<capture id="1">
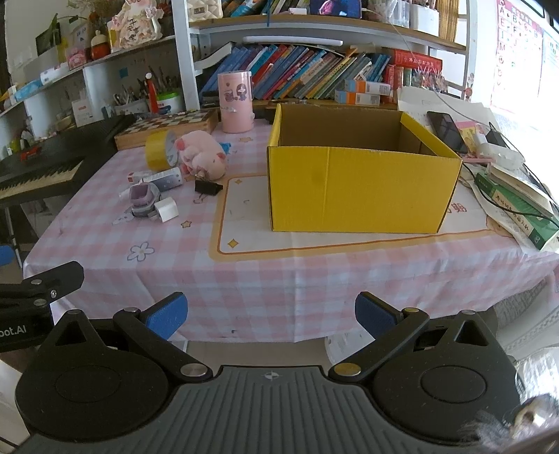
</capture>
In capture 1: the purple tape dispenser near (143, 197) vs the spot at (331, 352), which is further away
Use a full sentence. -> Between the purple tape dispenser near (143, 197) and the spot at (331, 352), the greater distance from the camera belongs to the spot at (331, 352).
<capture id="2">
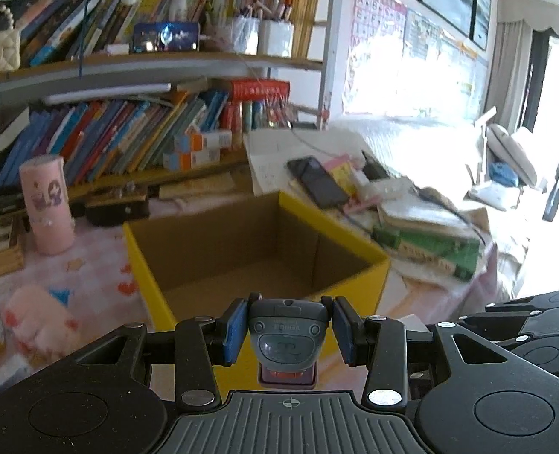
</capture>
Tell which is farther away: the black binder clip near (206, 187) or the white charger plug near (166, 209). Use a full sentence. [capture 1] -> Of the two, the black binder clip near (206, 187) and the white charger plug near (166, 209), the farther is the black binder clip.
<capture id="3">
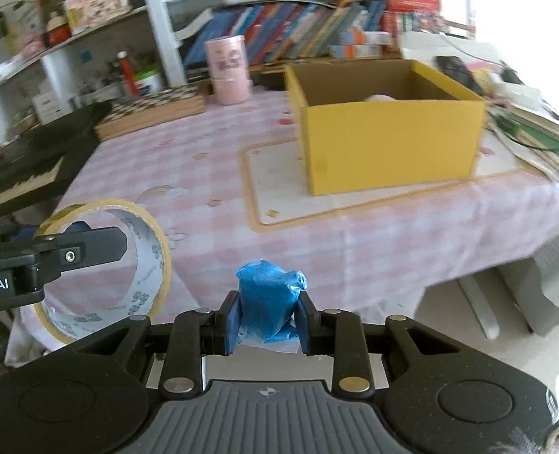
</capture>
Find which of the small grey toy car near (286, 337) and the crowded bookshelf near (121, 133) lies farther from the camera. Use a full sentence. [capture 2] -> Of the small grey toy car near (286, 337) and the crowded bookshelf near (121, 133), the one farther from the camera is the crowded bookshelf.
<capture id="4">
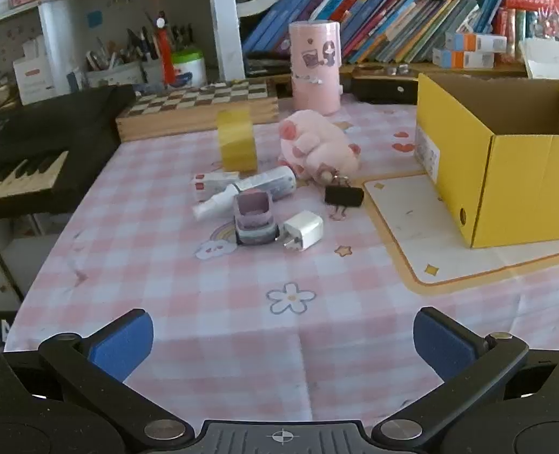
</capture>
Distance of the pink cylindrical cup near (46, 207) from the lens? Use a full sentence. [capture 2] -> The depth at the pink cylindrical cup near (46, 207) is 433 mm.
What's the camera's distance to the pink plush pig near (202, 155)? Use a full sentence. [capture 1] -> The camera's distance to the pink plush pig near (202, 155) comes out to 427 mm.
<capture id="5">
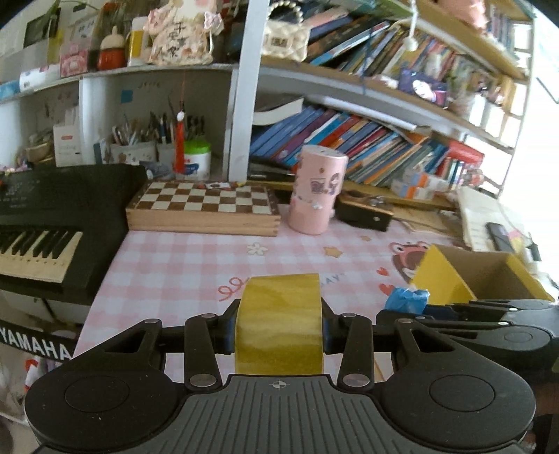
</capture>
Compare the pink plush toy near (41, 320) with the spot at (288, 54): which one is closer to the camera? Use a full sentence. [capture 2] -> Of the spot at (288, 54) and the pink plush toy near (41, 320), the one nearer the lens is the pink plush toy near (41, 320).
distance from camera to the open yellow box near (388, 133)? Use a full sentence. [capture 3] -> The camera sees the open yellow box near (388, 133) at a depth of 312 mm.
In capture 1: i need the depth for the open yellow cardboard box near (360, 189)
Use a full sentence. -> From the lens, the open yellow cardboard box near (360, 189) is about 286 mm away.
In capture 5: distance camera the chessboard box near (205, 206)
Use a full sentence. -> The camera sees the chessboard box near (205, 206) at a depth of 455 mm.
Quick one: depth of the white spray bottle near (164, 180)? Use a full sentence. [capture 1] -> From the lens, the white spray bottle near (164, 180) is about 423 mm away.
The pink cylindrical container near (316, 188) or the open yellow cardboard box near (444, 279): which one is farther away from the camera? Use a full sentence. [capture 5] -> Ranking the pink cylindrical container near (316, 188) and the open yellow cardboard box near (444, 279) by depth, the farther comes out as the pink cylindrical container.
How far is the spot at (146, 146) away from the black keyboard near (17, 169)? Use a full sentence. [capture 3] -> In the real scene, the spot at (146, 146) and the black keyboard near (17, 169) are separated by 473 mm, point to point.
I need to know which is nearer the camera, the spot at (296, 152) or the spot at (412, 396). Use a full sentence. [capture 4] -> Between the spot at (412, 396) and the spot at (296, 152), the nearer to the camera turns out to be the spot at (412, 396).
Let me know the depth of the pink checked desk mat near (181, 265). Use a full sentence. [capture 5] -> From where the picture was taken, the pink checked desk mat near (181, 265) is about 386 mm away.
